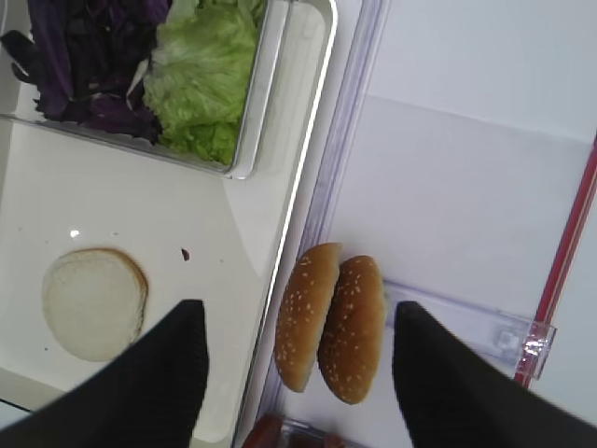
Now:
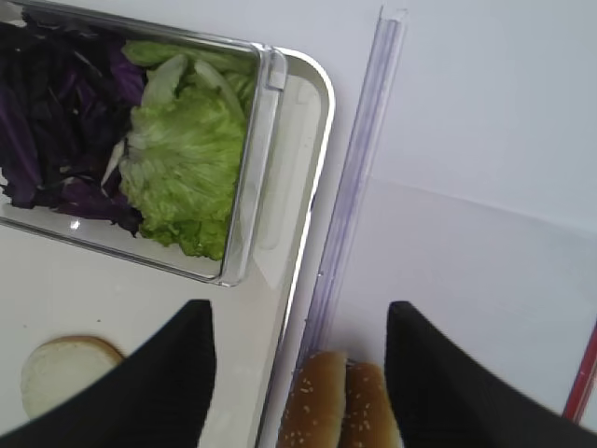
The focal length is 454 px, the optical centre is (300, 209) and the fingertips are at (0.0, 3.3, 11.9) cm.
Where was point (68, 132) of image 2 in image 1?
[99, 49]
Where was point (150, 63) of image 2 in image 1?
out of view
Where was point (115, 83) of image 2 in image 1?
[143, 6]
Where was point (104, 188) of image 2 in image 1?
[128, 98]
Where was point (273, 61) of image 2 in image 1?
out of view
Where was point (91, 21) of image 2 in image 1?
out of view
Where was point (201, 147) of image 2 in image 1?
[218, 59]
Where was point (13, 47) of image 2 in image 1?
out of view
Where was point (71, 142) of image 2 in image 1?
[101, 58]
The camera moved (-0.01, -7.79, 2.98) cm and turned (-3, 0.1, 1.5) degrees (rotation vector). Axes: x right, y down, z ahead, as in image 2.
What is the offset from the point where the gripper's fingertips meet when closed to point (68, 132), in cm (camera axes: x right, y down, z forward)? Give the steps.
Same point in image 1: (99, 49)
Lens distortion: small
Corrected for the turn = (99, 49) rotated by (3, -0.1, -1.5) degrees = (90, 27)
Disparity in y = 27 - 132 = -105 px
Pixels from centre = 27 - 209 = -182 px
Depth = (focal length * move down - pixels from centre * move ahead) / disparity = (454 * (-7.79) - (-182) * 2.98) / (-105) = (-3536.66 - (-542.36)) / (-105) = -2994.3 / (-105) = 28.5 cm
Right of the camera = (x - centre x) * depth / focal length = (68 - 300) * 28.5 / 454 = -14.6 cm
Down from the camera = (y - centre y) * depth / focal length = (132 - 209) * 28.5 / 454 = -4.8 cm
Offset = (right, down, depth) - fingertips = (-14.6, -4.8, 28.5) - (0.0, 3.3, 11.9) = (-14.6, -8.1, 16.6) cm
If I closed now, would that point be between the fingertips? no
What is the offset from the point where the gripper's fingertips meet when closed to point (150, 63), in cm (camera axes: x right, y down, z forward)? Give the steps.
Same point in image 1: out of view, so can't triangulate
Depth ~ 27.2 cm
Right of the camera = (x - centre x) * depth / focal length = (150 - 300) * 27.2 / 454 = -9.0 cm
Down from the camera = (y - centre y) * depth / focal length = (63 - 209) * 27.2 / 454 = -8.7 cm
Offset = (right, down, depth) - fingertips = (-9.0, -8.7, 27.2) - (0.0, 3.3, 11.9) = (-9.0, -12.0, 15.3) cm
If I closed now, would that point be between the fingertips? no
